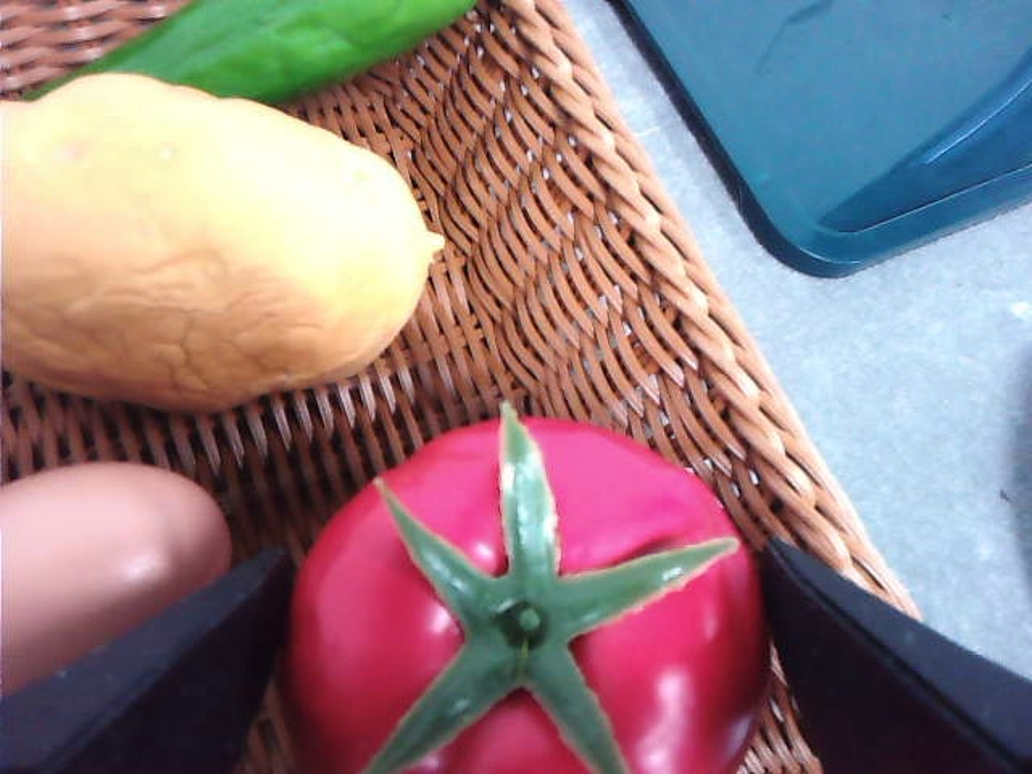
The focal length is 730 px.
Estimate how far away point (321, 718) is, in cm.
10.3
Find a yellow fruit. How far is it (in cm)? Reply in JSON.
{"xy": [195, 242], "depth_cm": 13.0}
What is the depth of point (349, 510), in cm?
11.8
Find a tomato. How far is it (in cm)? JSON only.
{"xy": [531, 613], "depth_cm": 10.4}
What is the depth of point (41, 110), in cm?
13.6
